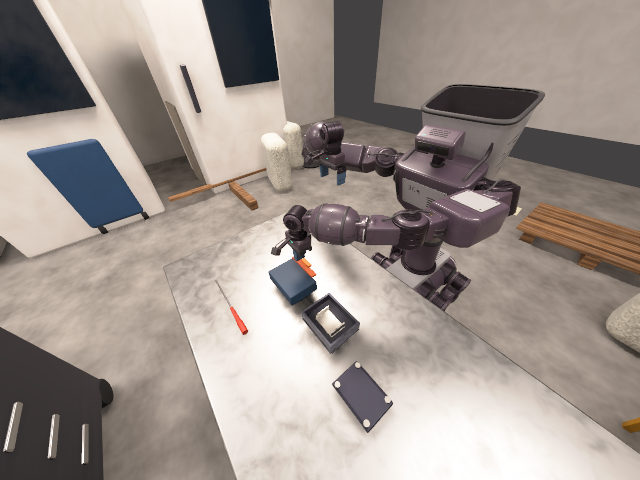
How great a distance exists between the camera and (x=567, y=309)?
1.727m

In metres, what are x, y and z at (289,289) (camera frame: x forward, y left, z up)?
(0.847, 0.113, -0.183)

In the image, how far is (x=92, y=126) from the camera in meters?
2.232

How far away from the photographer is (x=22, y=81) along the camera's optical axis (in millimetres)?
1851

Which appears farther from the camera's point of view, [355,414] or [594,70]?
[594,70]

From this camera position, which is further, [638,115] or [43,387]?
[638,115]

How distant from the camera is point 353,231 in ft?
2.151

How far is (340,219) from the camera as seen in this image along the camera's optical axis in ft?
2.123

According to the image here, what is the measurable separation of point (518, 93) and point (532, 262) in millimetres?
1925

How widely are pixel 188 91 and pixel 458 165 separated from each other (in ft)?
9.678

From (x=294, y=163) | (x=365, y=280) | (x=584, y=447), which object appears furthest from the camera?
(x=294, y=163)

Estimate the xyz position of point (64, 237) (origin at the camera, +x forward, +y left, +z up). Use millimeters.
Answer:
(2513, 2805, 27)

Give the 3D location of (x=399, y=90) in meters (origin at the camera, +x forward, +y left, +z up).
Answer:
(6.850, -2.379, 4.474)

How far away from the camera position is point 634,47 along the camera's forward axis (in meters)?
3.621

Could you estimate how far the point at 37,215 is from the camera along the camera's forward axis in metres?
2.301

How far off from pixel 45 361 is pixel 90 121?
2243mm

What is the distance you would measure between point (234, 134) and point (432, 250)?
2.945m

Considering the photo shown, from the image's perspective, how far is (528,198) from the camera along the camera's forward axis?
288.3 centimetres

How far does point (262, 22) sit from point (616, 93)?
5.898 meters

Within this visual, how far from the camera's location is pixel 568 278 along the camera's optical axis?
193.9 cm

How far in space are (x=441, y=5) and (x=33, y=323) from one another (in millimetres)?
8613

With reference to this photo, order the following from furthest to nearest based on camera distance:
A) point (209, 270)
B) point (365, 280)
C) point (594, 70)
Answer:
point (594, 70) → point (209, 270) → point (365, 280)

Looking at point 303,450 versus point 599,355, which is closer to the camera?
point 303,450
